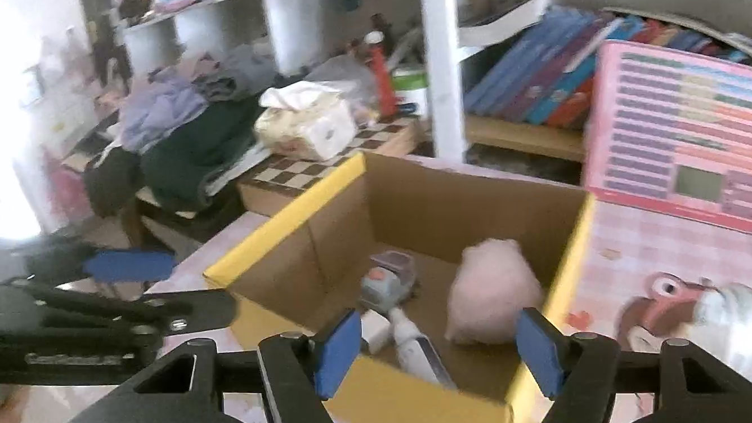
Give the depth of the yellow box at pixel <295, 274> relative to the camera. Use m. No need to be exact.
0.37 m

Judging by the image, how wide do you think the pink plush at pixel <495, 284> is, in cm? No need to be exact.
7 cm

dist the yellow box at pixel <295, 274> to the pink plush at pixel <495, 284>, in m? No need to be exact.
0.18 m

